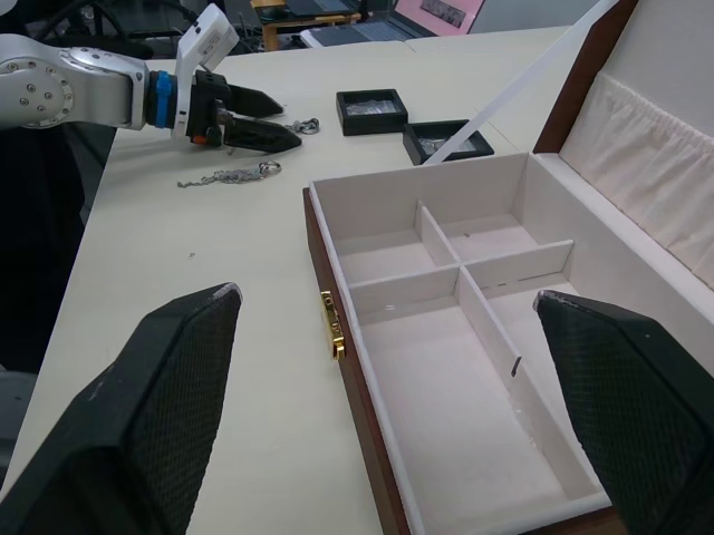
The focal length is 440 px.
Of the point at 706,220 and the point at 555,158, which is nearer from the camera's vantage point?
the point at 706,220

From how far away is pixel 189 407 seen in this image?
7.1 centimetres

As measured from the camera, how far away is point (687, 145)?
22.7 centimetres

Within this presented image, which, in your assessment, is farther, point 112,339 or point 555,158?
point 555,158

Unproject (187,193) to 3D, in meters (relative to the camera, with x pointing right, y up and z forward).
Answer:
(-0.148, 0.065, 0.377)

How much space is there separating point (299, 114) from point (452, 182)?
0.824 feet

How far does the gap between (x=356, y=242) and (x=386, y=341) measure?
86 mm

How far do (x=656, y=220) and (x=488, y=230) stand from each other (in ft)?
0.357

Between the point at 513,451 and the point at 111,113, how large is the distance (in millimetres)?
404

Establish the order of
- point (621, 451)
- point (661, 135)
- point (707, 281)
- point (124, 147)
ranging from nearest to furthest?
point (621, 451)
point (707, 281)
point (661, 135)
point (124, 147)

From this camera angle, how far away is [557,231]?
0.290m

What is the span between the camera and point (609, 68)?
276 millimetres

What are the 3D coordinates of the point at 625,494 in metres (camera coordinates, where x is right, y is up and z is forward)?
(0.045, -0.038, 0.072)

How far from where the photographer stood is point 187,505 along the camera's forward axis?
0.235 ft

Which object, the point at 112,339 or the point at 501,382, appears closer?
the point at 501,382

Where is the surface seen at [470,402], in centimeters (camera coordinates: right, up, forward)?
(5.9, -7.1, 22.6)

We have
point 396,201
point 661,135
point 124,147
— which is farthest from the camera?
point 124,147

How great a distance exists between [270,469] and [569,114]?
292 millimetres

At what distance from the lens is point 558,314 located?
0.093 m

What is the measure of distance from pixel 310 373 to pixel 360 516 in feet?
0.260

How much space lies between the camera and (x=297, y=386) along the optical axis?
0.240 meters

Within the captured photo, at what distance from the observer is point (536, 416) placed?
0.209 meters

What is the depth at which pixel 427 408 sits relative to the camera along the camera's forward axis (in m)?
0.225
